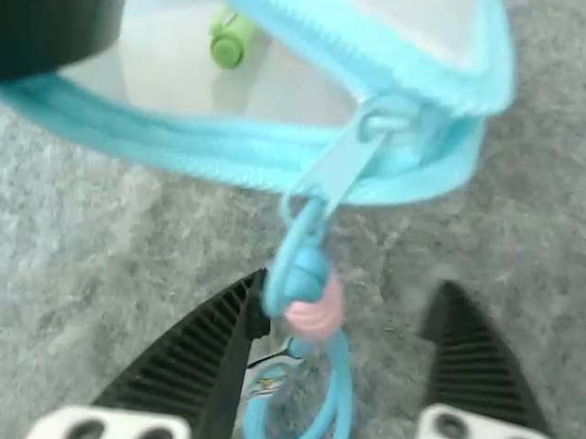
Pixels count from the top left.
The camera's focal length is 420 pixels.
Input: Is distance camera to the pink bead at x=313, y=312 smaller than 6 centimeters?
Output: no
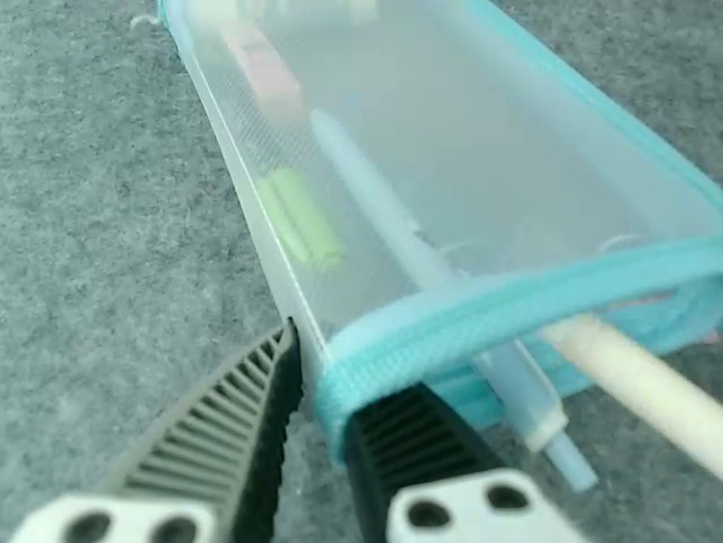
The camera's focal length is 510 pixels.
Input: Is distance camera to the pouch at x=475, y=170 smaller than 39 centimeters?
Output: yes
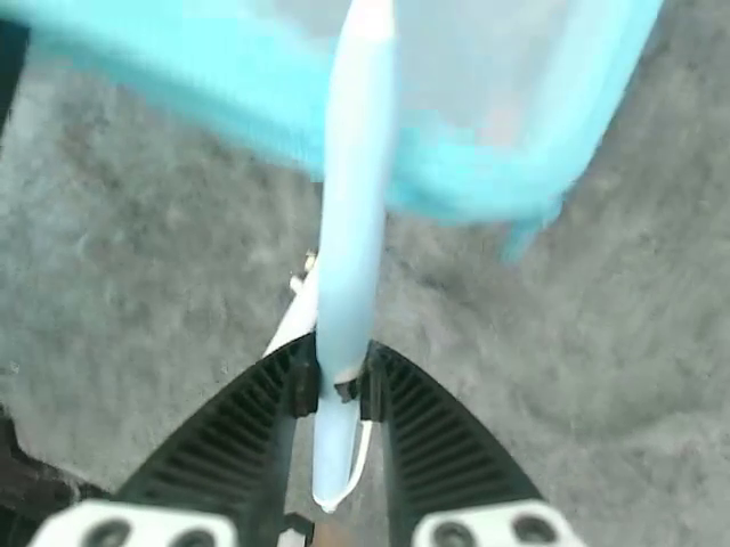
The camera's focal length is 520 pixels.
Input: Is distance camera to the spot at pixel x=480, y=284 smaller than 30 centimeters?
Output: yes
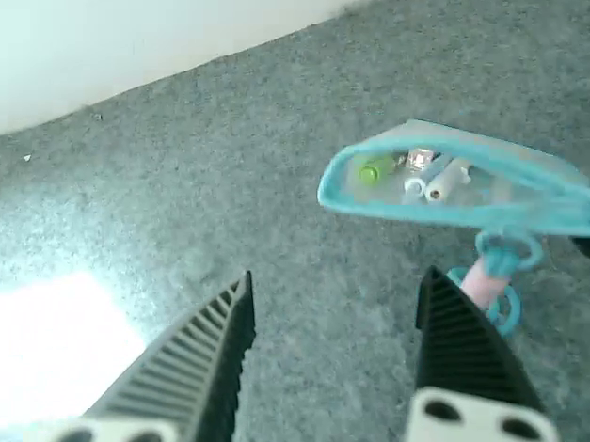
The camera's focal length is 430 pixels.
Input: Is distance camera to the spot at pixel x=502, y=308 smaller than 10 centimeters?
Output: no
